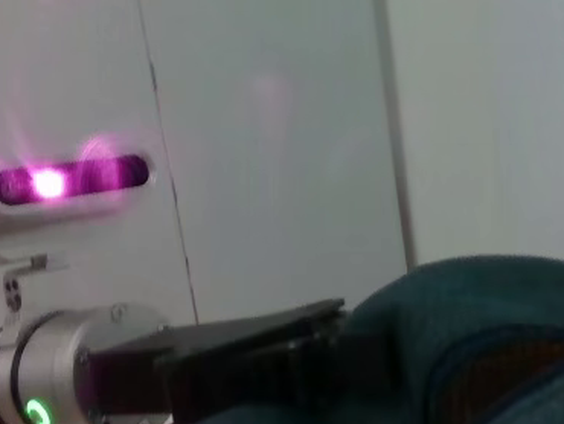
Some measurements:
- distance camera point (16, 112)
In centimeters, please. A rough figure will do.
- 129 centimeters
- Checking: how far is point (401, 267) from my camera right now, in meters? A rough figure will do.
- 1.36 meters
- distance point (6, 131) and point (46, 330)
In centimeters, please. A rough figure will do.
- 91 centimeters
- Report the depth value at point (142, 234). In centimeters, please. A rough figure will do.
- 133 centimeters
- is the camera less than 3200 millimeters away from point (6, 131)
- Yes
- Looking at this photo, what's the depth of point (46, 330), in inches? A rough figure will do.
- 17 inches
